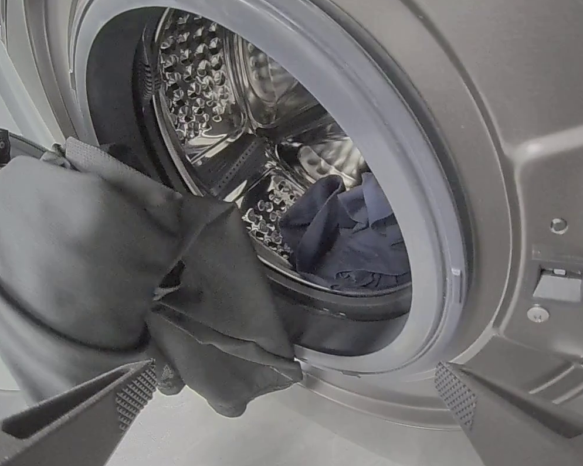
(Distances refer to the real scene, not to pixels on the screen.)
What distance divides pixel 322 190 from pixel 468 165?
0.301m

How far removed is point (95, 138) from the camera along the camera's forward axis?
234 millimetres

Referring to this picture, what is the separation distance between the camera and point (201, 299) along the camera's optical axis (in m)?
0.193

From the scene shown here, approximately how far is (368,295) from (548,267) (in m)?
0.217

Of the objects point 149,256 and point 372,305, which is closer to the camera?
point 149,256

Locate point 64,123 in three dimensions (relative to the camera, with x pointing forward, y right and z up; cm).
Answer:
(27.0, -24.7, 11.5)

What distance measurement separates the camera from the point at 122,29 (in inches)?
5.99

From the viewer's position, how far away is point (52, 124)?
0.975ft

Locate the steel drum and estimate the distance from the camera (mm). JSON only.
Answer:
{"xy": [217, 102], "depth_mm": 490}

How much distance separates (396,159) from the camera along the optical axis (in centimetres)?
8.6

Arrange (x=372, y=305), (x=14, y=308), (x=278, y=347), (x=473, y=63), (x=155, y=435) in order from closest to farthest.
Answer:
(x=473, y=63) < (x=14, y=308) < (x=278, y=347) < (x=372, y=305) < (x=155, y=435)

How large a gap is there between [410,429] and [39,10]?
48.2 cm

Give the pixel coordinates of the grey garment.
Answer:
[101,267]

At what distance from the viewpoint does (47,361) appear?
0.112 meters

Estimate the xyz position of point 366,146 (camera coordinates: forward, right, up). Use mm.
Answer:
(91, 23, 27)

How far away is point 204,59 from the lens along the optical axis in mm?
428

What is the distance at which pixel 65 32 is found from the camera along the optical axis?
0.161m

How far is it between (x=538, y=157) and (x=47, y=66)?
0.349 meters

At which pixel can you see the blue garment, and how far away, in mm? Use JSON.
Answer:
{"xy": [346, 231], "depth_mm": 391}

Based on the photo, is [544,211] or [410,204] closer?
[544,211]
